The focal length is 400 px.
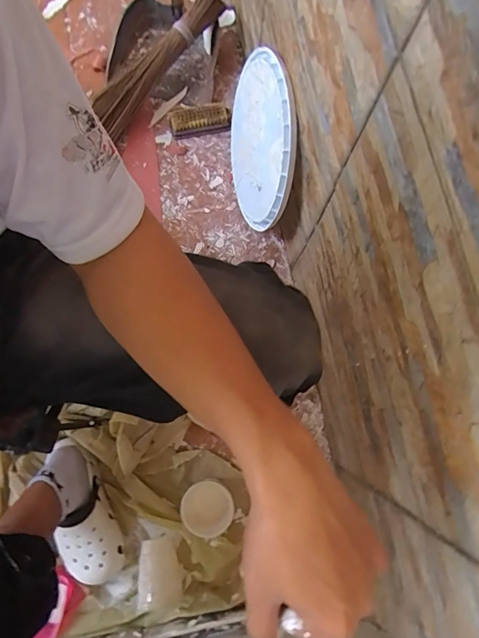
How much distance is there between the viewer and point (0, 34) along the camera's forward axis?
0.626 ft

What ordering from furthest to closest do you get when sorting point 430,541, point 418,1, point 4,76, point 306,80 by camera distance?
point 306,80
point 430,541
point 418,1
point 4,76

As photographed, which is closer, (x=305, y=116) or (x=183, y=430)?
(x=305, y=116)

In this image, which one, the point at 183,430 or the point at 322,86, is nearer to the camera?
the point at 322,86

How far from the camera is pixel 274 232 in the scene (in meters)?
0.880

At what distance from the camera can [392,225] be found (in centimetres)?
37.5

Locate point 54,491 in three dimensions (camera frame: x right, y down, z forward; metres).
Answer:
(-0.305, 0.284, 0.662)

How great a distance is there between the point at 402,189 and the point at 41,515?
664mm

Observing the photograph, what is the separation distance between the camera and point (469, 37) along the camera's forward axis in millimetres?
241

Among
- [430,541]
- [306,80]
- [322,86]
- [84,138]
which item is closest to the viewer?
[84,138]

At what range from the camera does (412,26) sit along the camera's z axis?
0.291 meters

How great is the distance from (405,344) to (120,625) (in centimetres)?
74.1

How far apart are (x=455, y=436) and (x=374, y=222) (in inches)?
8.52

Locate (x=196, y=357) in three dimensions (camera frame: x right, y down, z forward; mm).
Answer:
(-28, 25, 259)

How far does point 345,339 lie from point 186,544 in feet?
1.674

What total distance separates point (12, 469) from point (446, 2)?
0.919 m

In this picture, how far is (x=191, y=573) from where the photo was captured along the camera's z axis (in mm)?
751

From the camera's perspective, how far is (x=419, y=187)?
1.054 ft

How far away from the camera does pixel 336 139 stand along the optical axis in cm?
46.7

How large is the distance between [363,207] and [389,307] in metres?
0.114

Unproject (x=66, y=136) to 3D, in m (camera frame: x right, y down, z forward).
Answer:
(-0.105, -0.111, 0.245)

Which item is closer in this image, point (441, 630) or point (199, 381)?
point (199, 381)

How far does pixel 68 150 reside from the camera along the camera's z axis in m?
0.245
